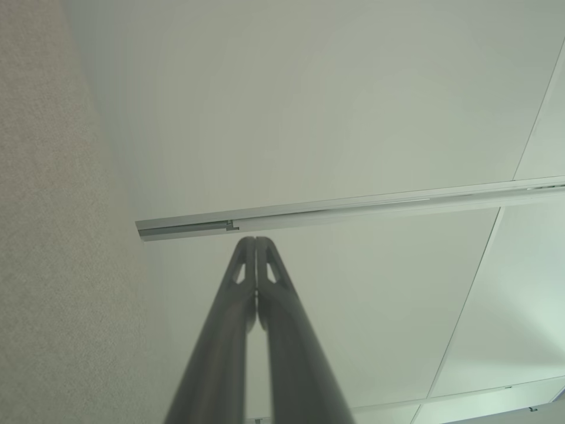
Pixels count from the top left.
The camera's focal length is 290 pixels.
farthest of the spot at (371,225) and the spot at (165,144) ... The spot at (371,225).
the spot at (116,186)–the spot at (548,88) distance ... 97.0 centimeters.
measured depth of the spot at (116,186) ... 35.7 centimeters.
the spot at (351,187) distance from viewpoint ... 79.8 centimeters.
